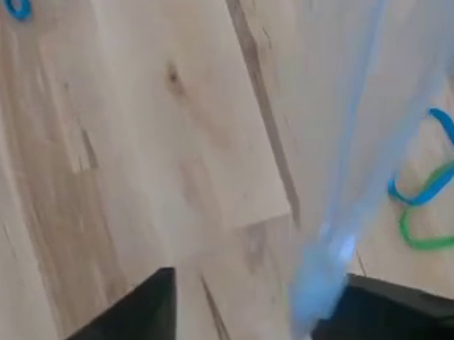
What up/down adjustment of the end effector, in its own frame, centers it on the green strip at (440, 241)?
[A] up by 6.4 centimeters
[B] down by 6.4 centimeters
B
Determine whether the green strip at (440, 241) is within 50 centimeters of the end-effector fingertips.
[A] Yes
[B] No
A
